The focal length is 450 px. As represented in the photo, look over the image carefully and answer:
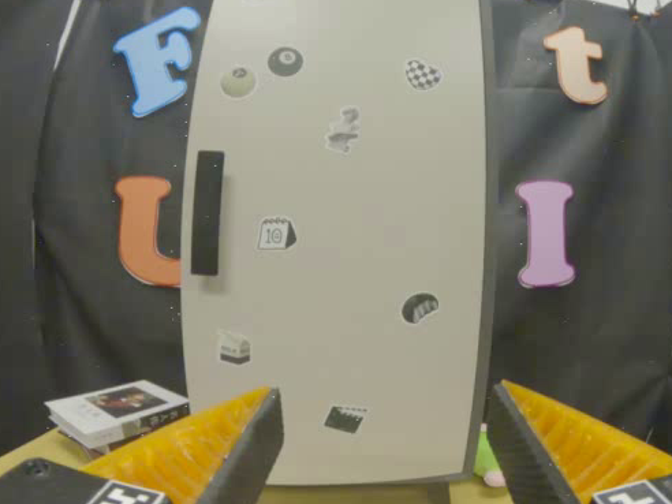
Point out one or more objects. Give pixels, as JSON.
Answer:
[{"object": "cabinet", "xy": [342, 227]}, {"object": "handle", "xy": [208, 212]}]

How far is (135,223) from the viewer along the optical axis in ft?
3.42

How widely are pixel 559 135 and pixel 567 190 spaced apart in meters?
0.17

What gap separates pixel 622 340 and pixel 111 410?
125.2 cm

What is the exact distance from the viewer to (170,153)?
40.57 inches

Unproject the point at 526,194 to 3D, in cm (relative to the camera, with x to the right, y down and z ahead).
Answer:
(47.8, -16.4, 104.6)

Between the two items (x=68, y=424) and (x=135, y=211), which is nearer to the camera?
(x=68, y=424)

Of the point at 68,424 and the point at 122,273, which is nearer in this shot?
the point at 68,424

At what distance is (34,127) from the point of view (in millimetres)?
987

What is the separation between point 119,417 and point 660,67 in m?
1.74

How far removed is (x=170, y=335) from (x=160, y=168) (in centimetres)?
46.9

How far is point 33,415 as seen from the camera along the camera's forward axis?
37.96 inches

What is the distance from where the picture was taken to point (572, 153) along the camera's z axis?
3.396 feet

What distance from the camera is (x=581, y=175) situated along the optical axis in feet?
3.38

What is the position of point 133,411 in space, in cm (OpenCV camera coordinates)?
(-39.8, 35.6, 75.6)

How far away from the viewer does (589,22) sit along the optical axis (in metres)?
1.03

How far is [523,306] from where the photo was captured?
3.468ft
